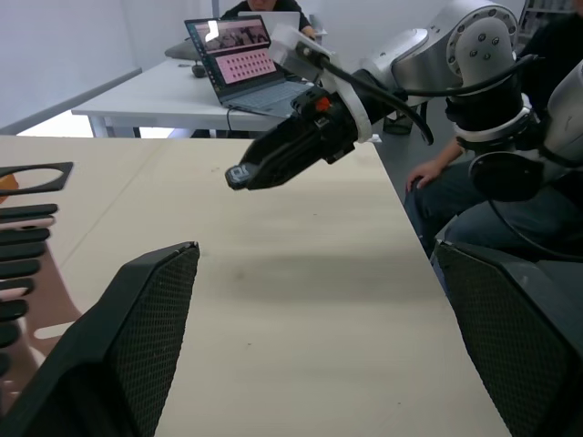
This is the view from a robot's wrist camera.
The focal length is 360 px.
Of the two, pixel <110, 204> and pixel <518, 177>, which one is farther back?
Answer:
Pixel <110, 204>.
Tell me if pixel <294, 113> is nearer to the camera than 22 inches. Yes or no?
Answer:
Yes.
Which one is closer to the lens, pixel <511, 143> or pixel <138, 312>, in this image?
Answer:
Pixel <138, 312>.
